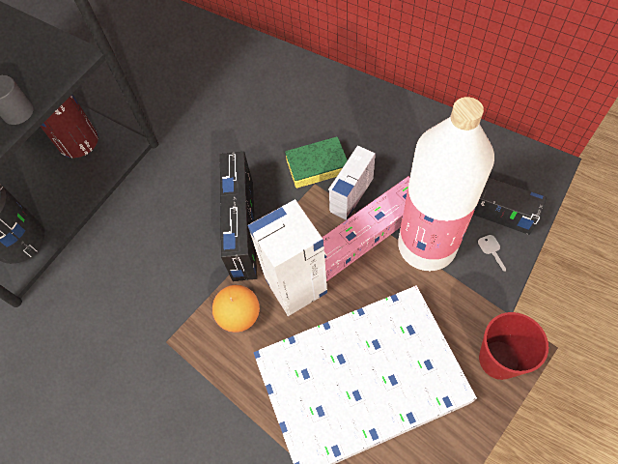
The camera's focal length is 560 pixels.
**Which has more distance from the camera: the sponge @ (316, 161) or the bottle @ (445, 187)?**
sponge

**Give me the depth of point (5, 292). In centimetres, please. Roughly is fine. Just the number.**
80

**What's the depth of the box @ (237, 217) in this frame? In centimetres, please. Roughly is fine. Just the number.**
78

**Looking at this photo, is point (448, 447) or point (53, 121) farther from where the picture was taken?**
point (53, 121)

**What distance is point (435, 52) from the camera at? In centimetres, please. Roughly is fine. Just the number.**
106

